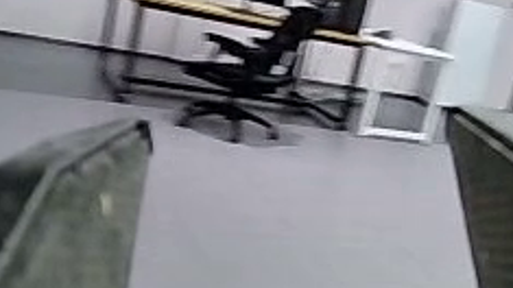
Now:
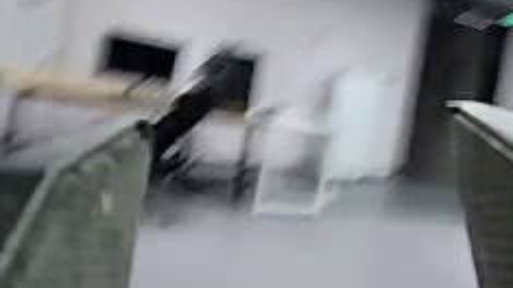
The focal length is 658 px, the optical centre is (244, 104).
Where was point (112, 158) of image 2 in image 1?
on the gripper
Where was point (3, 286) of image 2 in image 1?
on the gripper
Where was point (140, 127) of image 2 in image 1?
on the gripper
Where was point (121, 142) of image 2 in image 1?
on the gripper
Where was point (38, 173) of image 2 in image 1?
on the gripper
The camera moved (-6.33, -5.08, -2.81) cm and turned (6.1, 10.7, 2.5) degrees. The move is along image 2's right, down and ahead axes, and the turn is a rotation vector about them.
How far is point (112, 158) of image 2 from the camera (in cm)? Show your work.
In image 1: it moves with the camera, so can't triangulate
Estimated depth: about 8.1 cm
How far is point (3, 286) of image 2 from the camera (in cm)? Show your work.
In image 1: it moves with the camera, so can't triangulate
Estimated depth: about 5.9 cm
